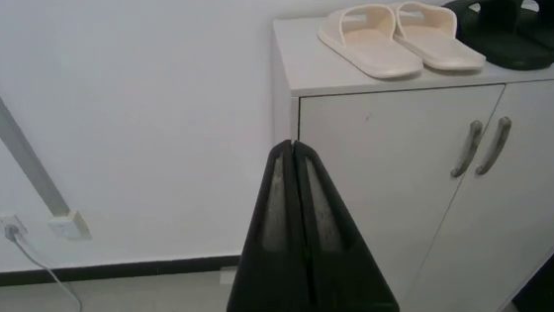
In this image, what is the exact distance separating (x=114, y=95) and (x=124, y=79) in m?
0.05

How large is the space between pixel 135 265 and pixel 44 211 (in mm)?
316

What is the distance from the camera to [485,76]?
0.41 meters

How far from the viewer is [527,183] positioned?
0.54 meters

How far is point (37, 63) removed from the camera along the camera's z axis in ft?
2.06

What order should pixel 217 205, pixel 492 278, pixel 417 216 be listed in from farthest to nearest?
pixel 217 205 > pixel 492 278 > pixel 417 216

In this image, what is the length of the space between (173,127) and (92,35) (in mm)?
240

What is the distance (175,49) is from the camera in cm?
64.3

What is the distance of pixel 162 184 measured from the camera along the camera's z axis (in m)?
0.84

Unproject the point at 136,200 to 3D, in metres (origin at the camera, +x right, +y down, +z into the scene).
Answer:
(-0.384, 0.121, 0.861)

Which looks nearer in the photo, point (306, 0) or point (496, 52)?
point (496, 52)

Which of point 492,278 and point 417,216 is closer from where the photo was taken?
point 417,216

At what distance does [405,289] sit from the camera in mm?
721

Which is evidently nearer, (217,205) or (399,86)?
(399,86)

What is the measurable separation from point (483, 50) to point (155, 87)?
1.922 feet

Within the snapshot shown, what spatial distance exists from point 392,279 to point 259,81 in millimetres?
508

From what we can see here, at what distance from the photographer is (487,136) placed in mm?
469

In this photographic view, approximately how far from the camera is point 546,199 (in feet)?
1.86

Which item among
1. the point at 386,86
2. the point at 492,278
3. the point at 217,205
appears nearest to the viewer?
the point at 386,86

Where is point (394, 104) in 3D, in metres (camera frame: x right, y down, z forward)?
(0.146, -0.064, 0.414)

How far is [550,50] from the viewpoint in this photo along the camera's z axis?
0.44m

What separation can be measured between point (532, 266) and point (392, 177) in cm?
46.6

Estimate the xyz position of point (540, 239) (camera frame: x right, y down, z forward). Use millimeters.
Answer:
(512, 162, 637)
